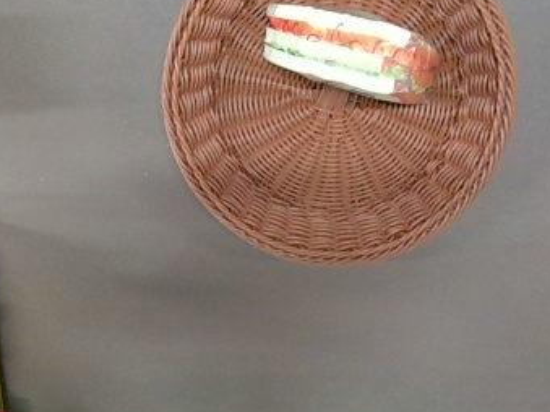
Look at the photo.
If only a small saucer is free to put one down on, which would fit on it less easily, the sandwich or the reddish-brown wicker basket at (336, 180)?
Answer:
The reddish-brown wicker basket
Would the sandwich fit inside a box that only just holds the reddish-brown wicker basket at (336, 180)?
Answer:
Yes
